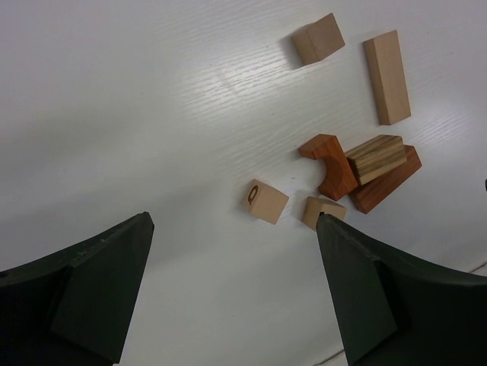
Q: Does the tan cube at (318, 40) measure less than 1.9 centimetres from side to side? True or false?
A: False.
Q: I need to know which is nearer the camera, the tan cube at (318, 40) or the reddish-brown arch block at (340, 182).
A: The tan cube.
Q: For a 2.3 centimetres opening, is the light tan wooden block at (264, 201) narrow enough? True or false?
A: False.
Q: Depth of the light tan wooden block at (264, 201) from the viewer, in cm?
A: Roughly 27.5 centimetres.
